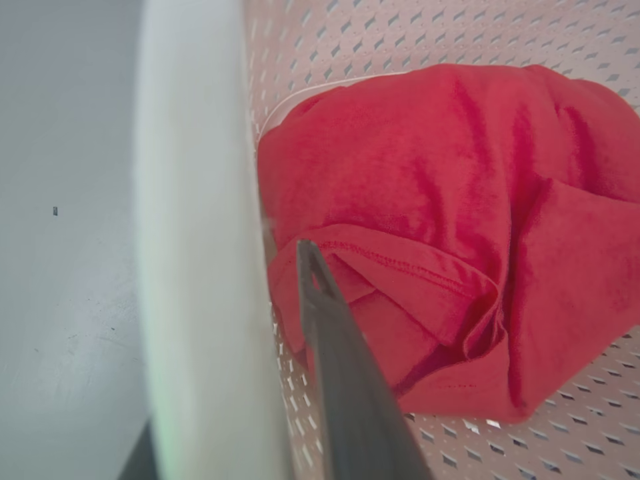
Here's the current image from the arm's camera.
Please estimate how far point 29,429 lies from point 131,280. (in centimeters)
19.6 centimeters
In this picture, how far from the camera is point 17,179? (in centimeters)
30.8 centimeters
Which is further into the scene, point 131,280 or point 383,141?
Point 131,280
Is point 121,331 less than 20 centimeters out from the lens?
No
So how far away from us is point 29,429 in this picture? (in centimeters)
31.2 centimeters
